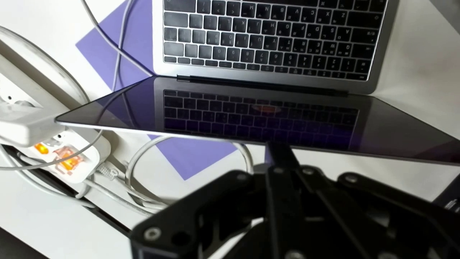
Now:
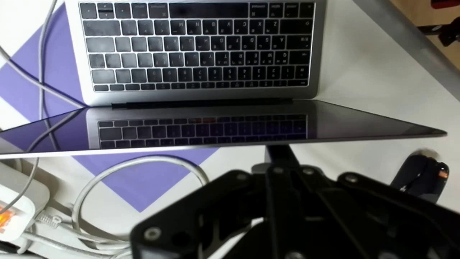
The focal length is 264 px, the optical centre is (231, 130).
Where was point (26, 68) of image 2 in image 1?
[109, 34]
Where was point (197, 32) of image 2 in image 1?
[265, 16]
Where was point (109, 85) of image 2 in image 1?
[177, 57]
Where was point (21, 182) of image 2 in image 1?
[92, 136]
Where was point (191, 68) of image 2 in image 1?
[254, 50]
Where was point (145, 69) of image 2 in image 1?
[211, 46]
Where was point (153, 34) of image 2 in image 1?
[224, 14]
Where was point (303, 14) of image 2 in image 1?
[374, 8]
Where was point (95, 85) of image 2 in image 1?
[165, 56]
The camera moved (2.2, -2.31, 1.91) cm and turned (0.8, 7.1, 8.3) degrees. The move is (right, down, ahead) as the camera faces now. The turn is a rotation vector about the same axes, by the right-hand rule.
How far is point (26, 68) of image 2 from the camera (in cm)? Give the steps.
In image 1: (109, 34)
Lens distortion: small
Corrected for the turn = (109, 34) rotated by (-0.8, -7.1, -8.3) degrees = (54, 54)
Parallax in x = 54 - 26 = 28 px
Pixels from centre = 54 - 231 = -177 px
Depth = (focal length · move right - pixels from centre · move ahead) / parallax = (264 · 2.2 - (-177) · 1.91) / 28 = (580.8 - (-338.07)) / 28 = 918.87 / 28 = 32.8 cm
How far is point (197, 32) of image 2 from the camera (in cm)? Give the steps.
In image 1: (265, 16)
Lens distortion: small
Corrected for the turn = (265, 16) rotated by (-0.8, -7.1, -8.3) degrees = (216, 20)
Parallax in x = 216 - 197 = 19 px
Pixels from centre = 216 - 231 = -15 px
Depth = (focal length · move right - pixels from centre · move ahead) / parallax = (264 · 2.2 - (-15) · 1.91) / 19 = (580.8 - (-28.65)) / 19 = 609.45 / 19 = 32.1 cm
